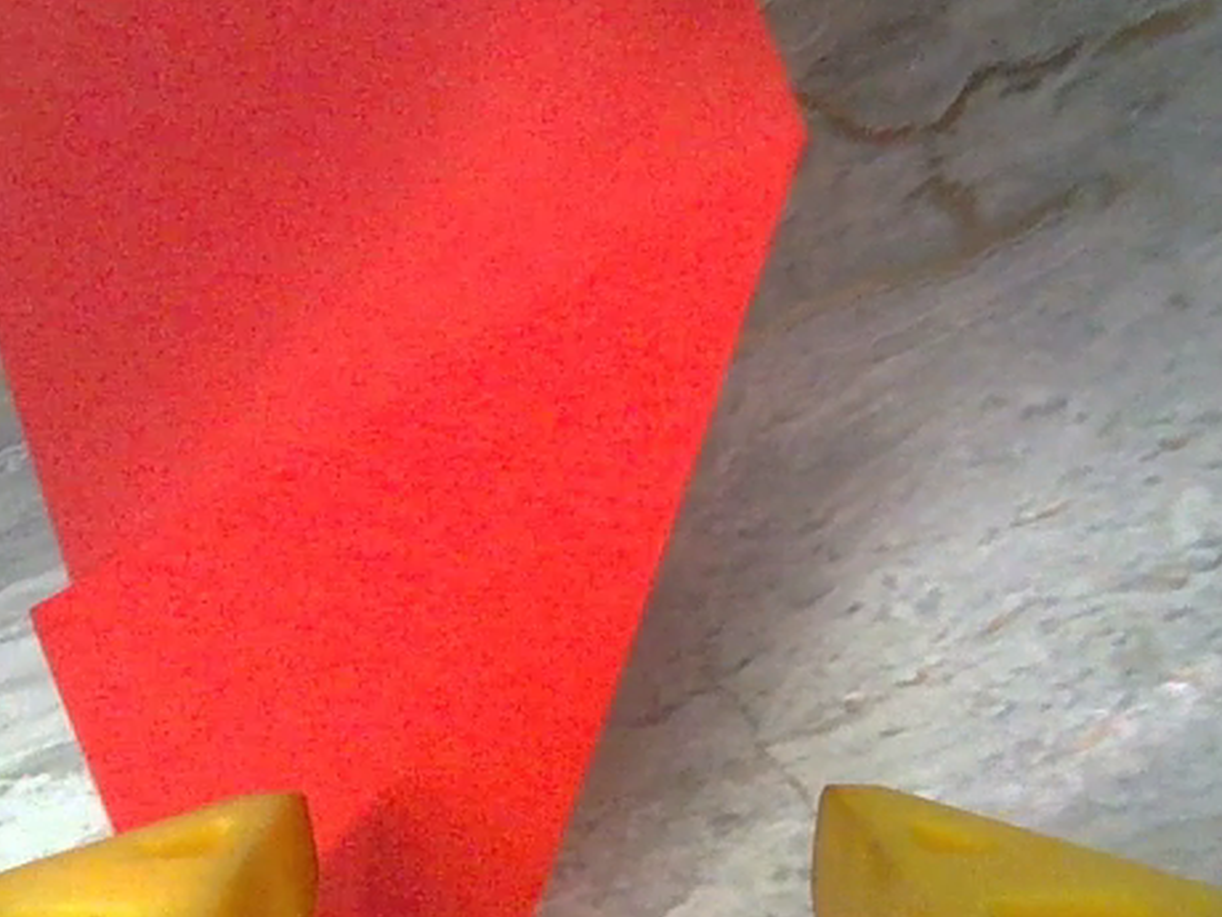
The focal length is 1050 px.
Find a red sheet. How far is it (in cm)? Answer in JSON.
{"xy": [367, 155], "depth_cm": 12.3}
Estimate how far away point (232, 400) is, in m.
0.126
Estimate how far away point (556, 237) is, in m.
0.121
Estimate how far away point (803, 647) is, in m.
0.122
